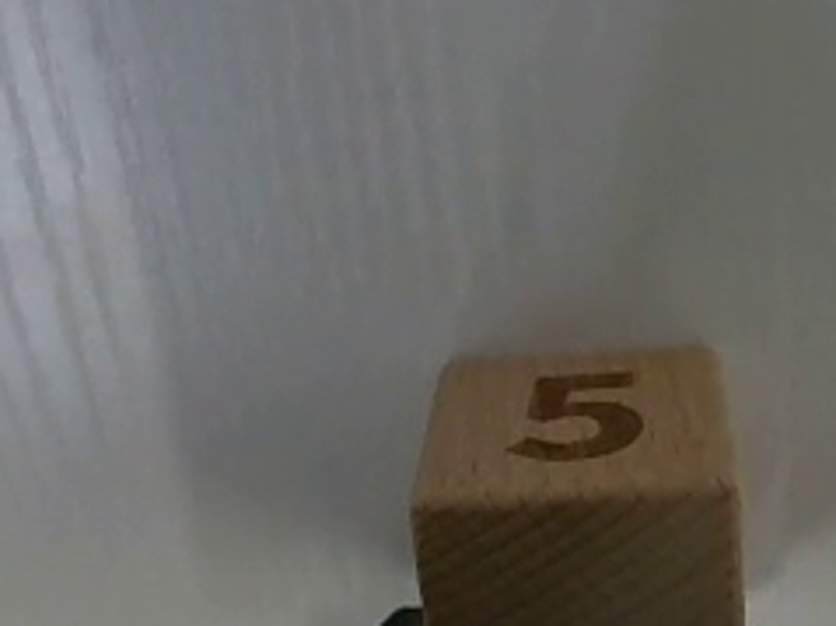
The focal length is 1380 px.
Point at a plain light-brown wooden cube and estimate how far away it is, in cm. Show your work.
Location: (578, 473)
Edges: (419, 562), (740, 542)
Size in pixels = sqrt((740 - 419)^2 + (562 - 542)^2) = 322 px
Actual size: about 2.9 cm
Distance = focal length * actual size / size in pixels = 1380 * 2.9 / 322 = 12.4 cm
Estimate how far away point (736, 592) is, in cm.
12.6
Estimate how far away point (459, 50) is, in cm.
12.9
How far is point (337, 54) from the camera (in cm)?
13.0
